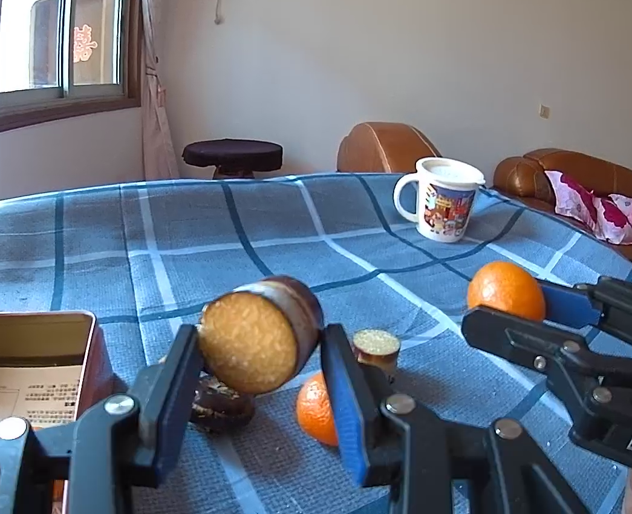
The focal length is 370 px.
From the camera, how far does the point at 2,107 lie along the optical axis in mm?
964

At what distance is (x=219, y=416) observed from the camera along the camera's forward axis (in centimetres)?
17.4

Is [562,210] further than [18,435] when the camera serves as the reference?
Yes

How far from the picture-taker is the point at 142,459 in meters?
0.064

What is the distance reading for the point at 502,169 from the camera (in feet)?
8.038

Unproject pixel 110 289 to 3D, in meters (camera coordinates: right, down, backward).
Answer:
(-0.190, 0.032, -0.307)

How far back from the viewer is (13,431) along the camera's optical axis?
54mm

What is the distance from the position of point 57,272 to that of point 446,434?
1.208 feet

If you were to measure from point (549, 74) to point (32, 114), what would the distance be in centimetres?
339.8

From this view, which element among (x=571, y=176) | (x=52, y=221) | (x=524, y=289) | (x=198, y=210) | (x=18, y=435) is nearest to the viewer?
(x=18, y=435)

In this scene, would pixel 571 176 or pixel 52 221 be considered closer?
pixel 52 221

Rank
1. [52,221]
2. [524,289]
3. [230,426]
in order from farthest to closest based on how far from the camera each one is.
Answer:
[52,221], [230,426], [524,289]

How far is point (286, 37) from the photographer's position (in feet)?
7.247

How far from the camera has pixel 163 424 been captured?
2.85 inches

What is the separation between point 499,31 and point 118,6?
2.655 metres

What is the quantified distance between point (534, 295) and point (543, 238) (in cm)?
38.3

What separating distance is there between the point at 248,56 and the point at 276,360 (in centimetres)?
260.3

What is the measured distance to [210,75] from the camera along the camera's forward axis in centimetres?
229.1

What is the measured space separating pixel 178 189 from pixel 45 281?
198mm

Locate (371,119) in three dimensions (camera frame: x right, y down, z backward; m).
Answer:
(0.407, -0.951, -2.455)

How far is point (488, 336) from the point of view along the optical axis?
5.41 inches

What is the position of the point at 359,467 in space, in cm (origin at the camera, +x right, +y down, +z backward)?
(1.1, 4.5, -7.1)

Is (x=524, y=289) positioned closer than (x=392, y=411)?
No
